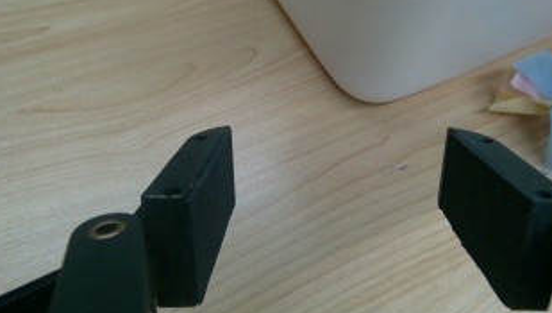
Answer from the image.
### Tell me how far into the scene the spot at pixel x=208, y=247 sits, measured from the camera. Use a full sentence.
The spot at pixel x=208, y=247 appears at a camera distance of 81 mm.

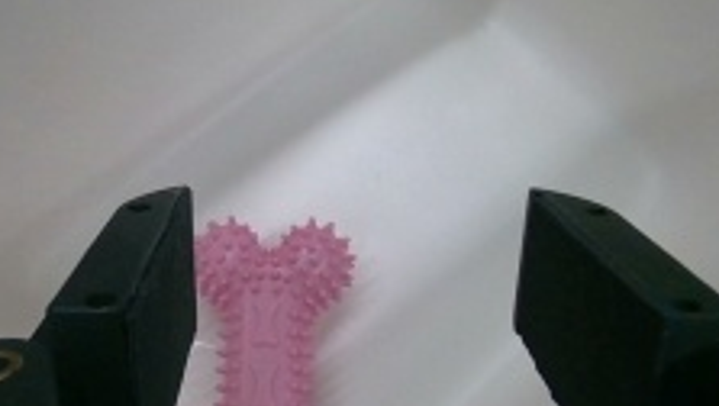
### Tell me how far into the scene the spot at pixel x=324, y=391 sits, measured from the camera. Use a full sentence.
The spot at pixel x=324, y=391 appears at a camera distance of 249 mm.

